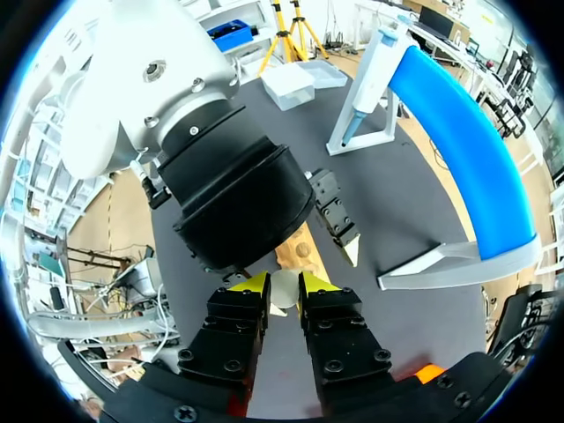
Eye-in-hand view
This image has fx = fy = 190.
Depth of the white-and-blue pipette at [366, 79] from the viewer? That's 16.4 centimeters.
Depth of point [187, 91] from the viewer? That's 7.9 centimeters.
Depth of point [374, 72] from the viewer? That's 15.0 centimeters.
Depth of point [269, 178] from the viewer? That's 6.6 centimeters.
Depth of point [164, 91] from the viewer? That's 7.2 centimeters.
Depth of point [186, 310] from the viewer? That's 32.0 centimeters.
